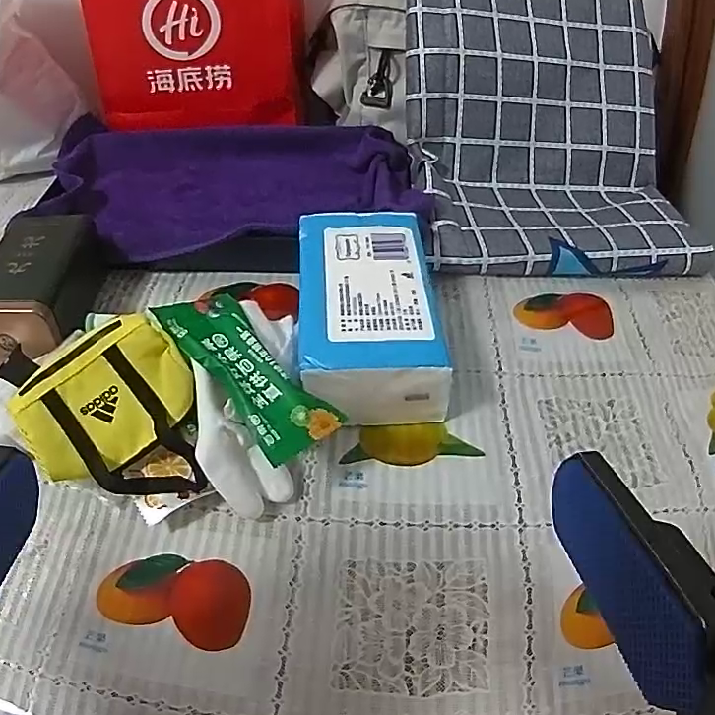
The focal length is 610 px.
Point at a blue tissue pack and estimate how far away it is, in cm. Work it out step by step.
Pixel: (373, 354)
Edge pixels: (299, 319), (439, 319)
Span in the image = 439 - 299 = 140 px
Real span ≈ 8.6 cm
Distance = focal length · real span / span in the image = 610 · 8.6 / 140 = 37.5 cm
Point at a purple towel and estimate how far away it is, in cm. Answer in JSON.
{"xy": [161, 193], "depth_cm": 60.4}
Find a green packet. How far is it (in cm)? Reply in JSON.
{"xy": [286, 420], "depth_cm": 31.6}
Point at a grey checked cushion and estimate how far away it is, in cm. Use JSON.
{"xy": [532, 82], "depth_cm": 54.1}
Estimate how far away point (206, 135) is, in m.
0.647
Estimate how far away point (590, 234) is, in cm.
48.0
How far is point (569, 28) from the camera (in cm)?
53.4
